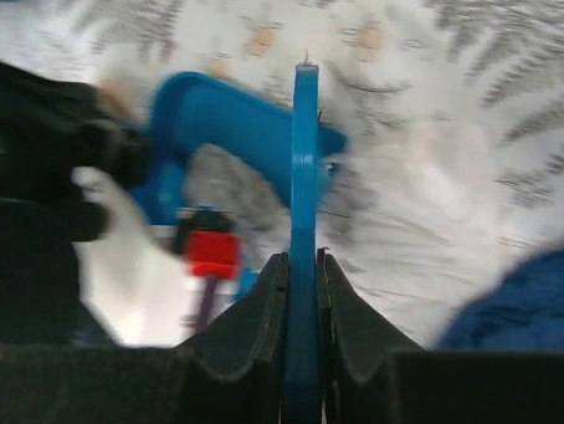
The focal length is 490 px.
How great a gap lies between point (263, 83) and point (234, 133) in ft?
0.12

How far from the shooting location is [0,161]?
19.1cm

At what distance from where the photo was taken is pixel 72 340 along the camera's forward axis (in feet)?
0.45

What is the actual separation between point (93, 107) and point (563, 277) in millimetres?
247

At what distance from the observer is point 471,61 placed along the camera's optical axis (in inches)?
8.08

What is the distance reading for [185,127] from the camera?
0.990ft

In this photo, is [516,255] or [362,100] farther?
[362,100]

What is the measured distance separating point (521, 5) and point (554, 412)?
20.2 centimetres

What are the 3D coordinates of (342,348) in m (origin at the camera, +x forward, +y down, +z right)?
(0.079, 0.022, 0.010)

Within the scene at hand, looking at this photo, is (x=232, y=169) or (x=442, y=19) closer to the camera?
(x=442, y=19)

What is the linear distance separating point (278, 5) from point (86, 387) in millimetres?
245

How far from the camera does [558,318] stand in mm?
205

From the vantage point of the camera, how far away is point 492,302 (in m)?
0.22

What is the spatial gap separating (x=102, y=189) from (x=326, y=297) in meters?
0.13

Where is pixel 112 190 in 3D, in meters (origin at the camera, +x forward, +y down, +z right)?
(0.199, -0.009, -0.068)

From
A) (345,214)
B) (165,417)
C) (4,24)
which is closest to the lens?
(165,417)

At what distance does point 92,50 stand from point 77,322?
0.25 m

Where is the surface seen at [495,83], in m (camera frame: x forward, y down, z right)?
(0.202, -0.055, 0.091)

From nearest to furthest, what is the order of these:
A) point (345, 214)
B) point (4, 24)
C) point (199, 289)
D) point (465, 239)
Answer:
point (199, 289), point (465, 239), point (345, 214), point (4, 24)

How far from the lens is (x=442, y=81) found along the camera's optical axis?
0.21 m

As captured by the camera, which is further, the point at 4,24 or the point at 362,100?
the point at 4,24

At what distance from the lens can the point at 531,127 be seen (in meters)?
0.20

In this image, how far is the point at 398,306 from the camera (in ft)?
0.83
